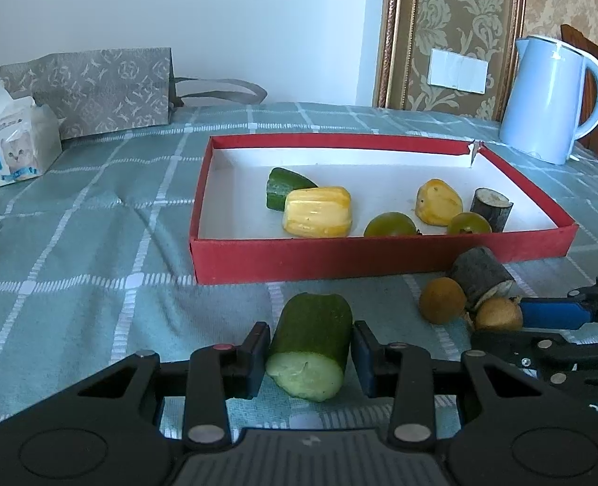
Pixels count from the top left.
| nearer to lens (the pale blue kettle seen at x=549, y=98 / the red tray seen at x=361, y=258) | red tray |
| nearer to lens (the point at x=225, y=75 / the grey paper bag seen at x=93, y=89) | grey paper bag seen at x=93, y=89 |
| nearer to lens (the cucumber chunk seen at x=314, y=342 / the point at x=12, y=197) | cucumber chunk seen at x=314, y=342 |
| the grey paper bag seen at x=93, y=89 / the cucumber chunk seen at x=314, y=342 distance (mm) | 491 |
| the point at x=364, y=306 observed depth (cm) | 20 |
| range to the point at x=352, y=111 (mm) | 613 |
